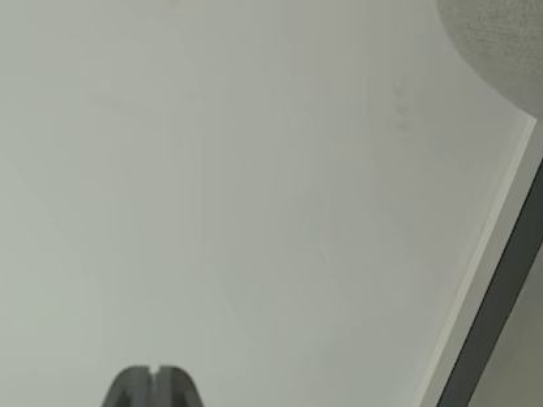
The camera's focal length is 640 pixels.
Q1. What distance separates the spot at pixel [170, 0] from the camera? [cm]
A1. Close to 59.0 cm.

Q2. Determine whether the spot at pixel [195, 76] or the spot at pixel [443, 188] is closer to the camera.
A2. The closer one is the spot at pixel [195, 76].

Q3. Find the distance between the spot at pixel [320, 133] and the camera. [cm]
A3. The depth is 65.8 cm.

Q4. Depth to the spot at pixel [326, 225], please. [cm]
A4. It's about 68.7 cm away.

